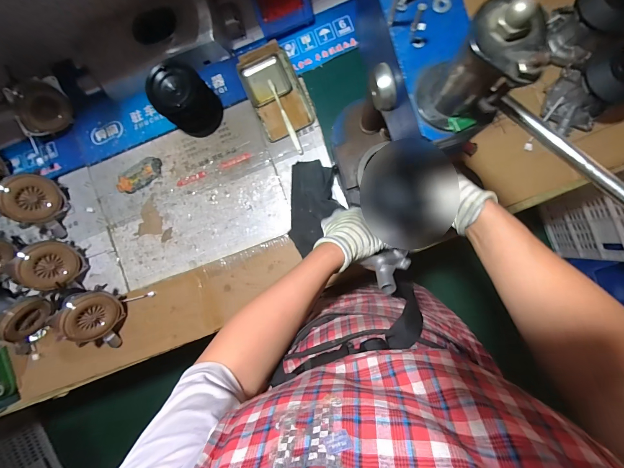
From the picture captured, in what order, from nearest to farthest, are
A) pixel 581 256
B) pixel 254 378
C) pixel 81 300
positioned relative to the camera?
pixel 254 378 → pixel 81 300 → pixel 581 256

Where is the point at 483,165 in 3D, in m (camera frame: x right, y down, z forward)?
(0.367, -0.147, 0.620)

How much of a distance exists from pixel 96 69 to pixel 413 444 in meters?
0.842

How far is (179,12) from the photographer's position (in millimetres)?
609

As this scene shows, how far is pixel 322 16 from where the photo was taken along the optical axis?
0.655 metres

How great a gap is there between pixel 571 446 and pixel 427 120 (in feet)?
0.793

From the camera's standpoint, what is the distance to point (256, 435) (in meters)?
0.185

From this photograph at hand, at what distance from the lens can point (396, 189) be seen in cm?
56.6

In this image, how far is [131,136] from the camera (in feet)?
2.248

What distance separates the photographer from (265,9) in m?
0.615

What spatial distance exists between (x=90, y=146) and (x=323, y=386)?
0.787m

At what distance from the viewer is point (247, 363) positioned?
1.049 feet

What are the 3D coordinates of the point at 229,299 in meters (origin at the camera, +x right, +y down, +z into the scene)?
(-0.187, 0.148, 0.658)

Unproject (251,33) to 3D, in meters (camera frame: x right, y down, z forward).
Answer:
(-0.140, -0.460, 0.666)

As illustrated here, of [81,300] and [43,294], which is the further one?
[43,294]

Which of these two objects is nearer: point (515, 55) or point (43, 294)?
point (515, 55)

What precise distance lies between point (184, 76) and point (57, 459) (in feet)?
6.431

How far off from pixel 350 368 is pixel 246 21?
753 mm

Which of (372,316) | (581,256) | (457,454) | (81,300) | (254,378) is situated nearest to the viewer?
(457,454)

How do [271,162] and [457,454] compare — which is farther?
[271,162]

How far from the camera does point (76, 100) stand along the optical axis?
0.669 metres

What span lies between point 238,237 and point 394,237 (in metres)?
0.343

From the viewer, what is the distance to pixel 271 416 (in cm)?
19.6
